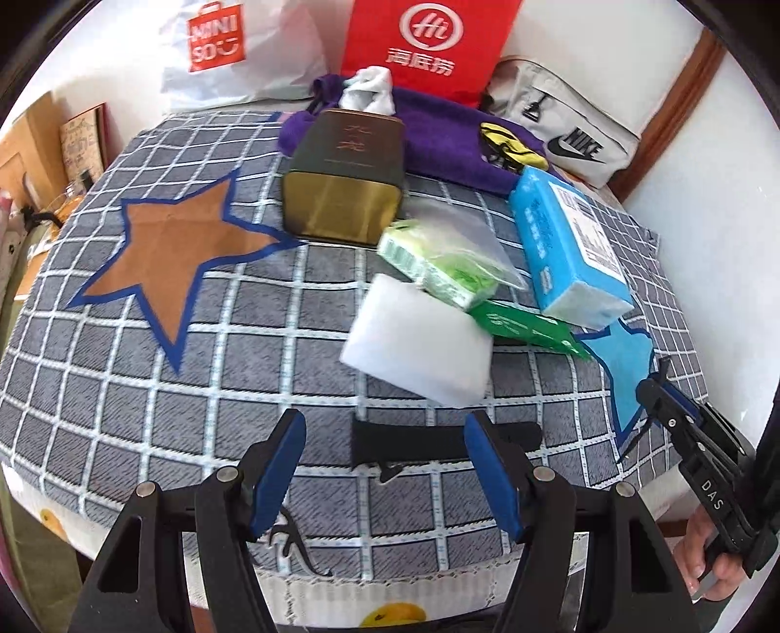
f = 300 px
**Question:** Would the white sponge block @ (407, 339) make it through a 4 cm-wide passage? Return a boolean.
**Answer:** false

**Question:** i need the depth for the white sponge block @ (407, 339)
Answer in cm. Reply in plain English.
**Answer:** The depth is 15.2 cm.

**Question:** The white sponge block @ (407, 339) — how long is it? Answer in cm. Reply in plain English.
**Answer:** About 8.0 cm.

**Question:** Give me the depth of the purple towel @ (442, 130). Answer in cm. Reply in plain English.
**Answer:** Depth: 34.4 cm.

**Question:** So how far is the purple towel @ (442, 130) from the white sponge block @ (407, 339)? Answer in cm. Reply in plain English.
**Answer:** It's about 35.9 cm.

